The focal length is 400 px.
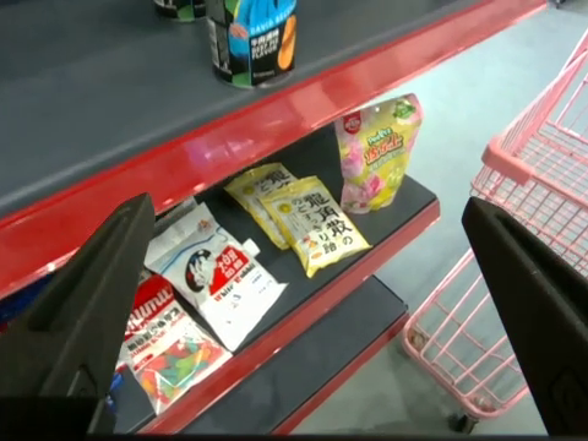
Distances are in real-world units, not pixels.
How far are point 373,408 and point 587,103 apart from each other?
1.88m

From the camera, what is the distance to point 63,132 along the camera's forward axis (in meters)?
0.27

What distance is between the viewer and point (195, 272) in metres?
0.63

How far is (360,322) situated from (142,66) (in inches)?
34.84

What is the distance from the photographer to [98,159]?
0.25 metres

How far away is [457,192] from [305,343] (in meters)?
0.91

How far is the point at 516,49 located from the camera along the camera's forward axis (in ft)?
7.55

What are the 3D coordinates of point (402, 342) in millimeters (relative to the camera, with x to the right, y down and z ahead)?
(279, 315, 1034)

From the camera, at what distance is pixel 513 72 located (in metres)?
2.14

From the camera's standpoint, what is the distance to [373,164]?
28.30 inches

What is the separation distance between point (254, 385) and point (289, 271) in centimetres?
40.9

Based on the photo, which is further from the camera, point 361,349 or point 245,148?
point 361,349

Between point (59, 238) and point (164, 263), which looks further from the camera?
point (164, 263)

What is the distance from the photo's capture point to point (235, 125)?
0.29 m

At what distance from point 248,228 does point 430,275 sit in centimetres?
79.7

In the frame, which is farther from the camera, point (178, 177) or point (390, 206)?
point (390, 206)

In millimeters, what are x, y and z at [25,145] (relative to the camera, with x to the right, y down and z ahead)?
(-178, -50, 259)

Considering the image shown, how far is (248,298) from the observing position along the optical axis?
2.080 ft

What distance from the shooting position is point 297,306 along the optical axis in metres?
0.65

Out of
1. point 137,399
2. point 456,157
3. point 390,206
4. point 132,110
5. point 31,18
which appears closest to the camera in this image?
point 132,110

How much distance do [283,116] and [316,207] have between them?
0.45 meters

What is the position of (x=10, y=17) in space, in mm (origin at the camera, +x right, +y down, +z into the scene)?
(-282, -202, 392)

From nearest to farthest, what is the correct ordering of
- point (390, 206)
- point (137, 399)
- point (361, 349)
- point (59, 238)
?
point (59, 238)
point (137, 399)
point (390, 206)
point (361, 349)
